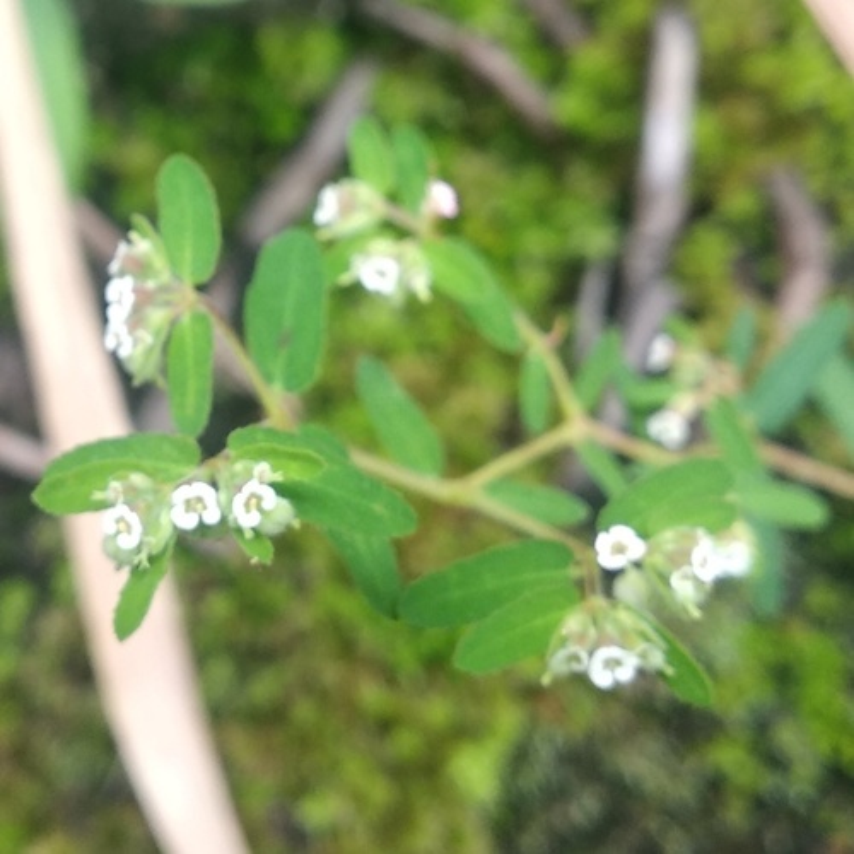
[INFO] the dry stick at column 658, row 180 grasp width: 0.4 cm
[INFO] the dark brown twig at column 310, row 157 breadth: 0.3 cm
[INFO] 3D dist the plant stem at column 251, row 373 to the dark brown twig at column 310, row 157: 5.2 cm
